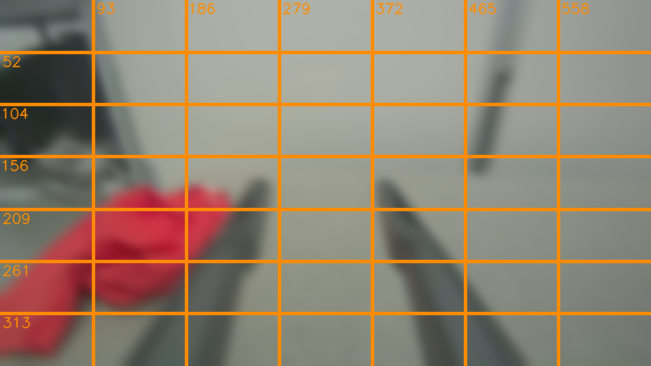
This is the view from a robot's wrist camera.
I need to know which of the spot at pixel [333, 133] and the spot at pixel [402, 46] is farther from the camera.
The spot at pixel [333, 133] is further away.

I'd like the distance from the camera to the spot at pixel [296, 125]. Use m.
Roughly 0.753 m.

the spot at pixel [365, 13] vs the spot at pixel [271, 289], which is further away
I'd go with the spot at pixel [365, 13].

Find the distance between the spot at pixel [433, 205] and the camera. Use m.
The spot at pixel [433, 205] sits about 0.360 m away.

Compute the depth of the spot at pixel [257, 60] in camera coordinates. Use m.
It's 0.686 m away.

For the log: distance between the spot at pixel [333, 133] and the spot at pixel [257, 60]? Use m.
I'd say 0.267 m.

